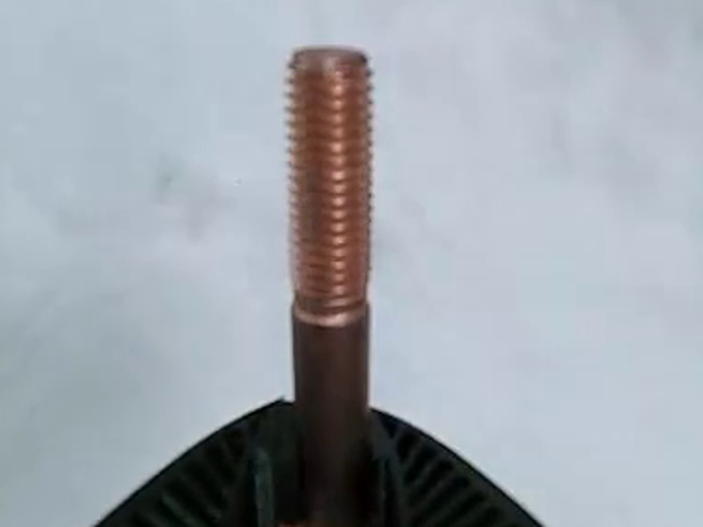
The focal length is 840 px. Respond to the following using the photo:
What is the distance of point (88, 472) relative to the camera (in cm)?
23.8

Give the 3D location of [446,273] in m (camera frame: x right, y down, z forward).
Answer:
(0.023, 0.003, 0.207)

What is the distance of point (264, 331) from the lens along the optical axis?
0.220m

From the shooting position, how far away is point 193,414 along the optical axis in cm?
22.8

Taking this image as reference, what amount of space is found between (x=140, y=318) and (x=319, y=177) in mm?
144

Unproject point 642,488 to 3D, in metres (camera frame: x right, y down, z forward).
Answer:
(0.073, 0.057, 0.207)

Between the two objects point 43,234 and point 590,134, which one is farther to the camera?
point 43,234

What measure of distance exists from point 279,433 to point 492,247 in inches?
3.90

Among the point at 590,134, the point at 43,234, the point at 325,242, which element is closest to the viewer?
the point at 325,242

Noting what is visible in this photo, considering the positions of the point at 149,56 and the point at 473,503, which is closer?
the point at 473,503

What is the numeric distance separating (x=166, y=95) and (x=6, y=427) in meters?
0.107

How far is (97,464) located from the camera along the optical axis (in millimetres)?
237

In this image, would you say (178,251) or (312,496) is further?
(178,251)

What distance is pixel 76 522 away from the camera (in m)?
0.243

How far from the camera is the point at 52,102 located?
21.9cm

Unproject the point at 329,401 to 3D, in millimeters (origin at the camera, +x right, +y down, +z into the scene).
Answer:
(-3, 18, 109)

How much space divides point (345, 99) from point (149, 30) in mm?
135

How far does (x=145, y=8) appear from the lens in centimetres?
21.0

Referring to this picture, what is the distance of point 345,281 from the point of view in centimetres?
10.1

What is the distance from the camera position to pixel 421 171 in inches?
8.01

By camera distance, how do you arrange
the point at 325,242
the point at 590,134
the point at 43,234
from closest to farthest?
the point at 325,242 < the point at 590,134 < the point at 43,234

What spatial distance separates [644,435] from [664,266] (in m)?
0.043

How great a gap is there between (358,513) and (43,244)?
144 millimetres
